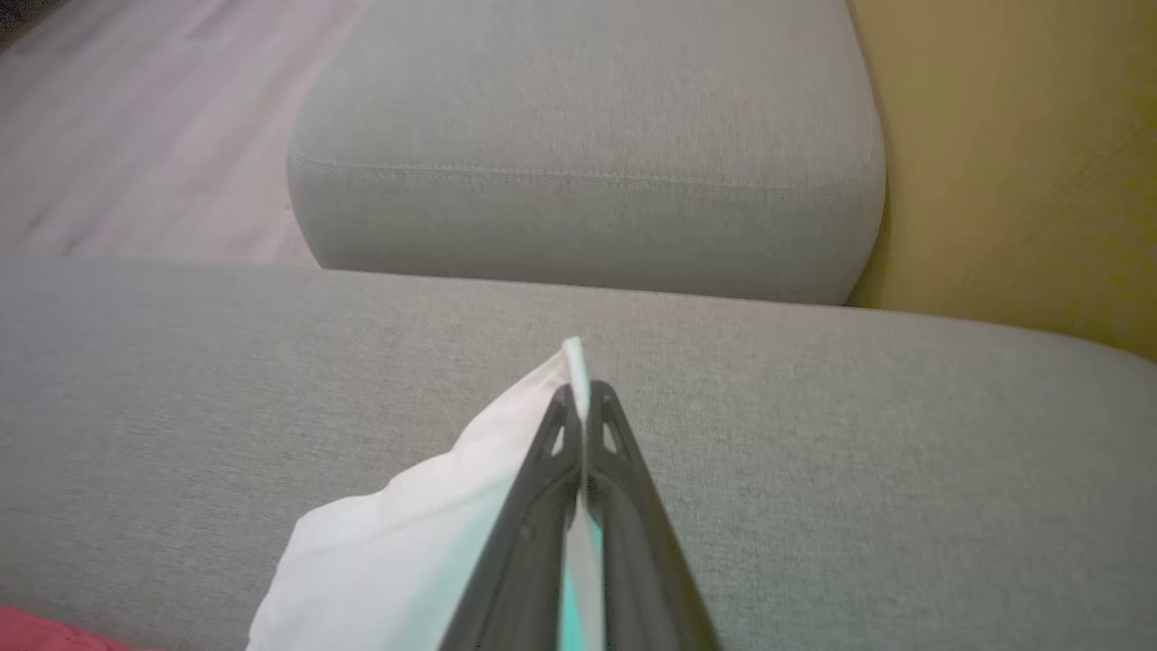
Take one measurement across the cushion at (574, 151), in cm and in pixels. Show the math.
Real span ~ 52.2 cm
Edge pixels: (290, 151), (882, 151)
Span in pixels = 882 - 290 = 592 px
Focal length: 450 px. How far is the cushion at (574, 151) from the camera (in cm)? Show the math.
Distance from the camera = focal length * real span / span in pixels = 450 * 52.2 / 592 = 39.7 cm
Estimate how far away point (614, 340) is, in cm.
24.4
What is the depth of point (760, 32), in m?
0.409
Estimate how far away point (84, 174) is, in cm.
104.8
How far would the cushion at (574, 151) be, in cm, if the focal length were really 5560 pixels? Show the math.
Distance from the camera = focal length * real span / span in pixels = 5560 * 52.2 / 592 = 490.3 cm
